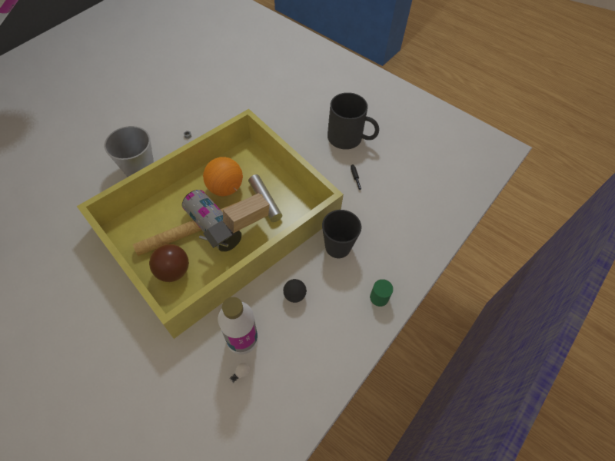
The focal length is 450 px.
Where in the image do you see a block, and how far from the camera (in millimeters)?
[245, 213], 821 millimeters

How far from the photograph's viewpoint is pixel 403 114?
3.544ft

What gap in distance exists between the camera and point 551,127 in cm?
205.5

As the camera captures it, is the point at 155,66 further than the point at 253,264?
Yes

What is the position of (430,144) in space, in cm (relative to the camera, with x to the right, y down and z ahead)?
(28.6, -20.0, 103.2)

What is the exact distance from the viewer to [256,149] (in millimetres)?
1005

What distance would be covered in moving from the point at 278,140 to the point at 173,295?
1.224ft

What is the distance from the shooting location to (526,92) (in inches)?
85.51

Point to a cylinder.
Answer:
[381,293]

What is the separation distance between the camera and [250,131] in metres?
1.00

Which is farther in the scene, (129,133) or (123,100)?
(123,100)

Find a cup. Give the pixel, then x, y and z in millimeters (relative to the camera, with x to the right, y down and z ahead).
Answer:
[341,231], at (68, 2, 879)

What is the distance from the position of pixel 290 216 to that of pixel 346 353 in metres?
0.30

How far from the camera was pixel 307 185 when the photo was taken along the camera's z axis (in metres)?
0.93

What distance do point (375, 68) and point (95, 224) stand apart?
0.78 m

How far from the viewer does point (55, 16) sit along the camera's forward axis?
1.20 m

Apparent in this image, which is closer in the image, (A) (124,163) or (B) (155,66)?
(A) (124,163)

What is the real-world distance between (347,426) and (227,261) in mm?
795

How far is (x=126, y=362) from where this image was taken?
0.76 meters

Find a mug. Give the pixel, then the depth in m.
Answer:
(349, 128), 0.959 m

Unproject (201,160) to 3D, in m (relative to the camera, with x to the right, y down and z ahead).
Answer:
(-0.229, -0.151, 0.959)
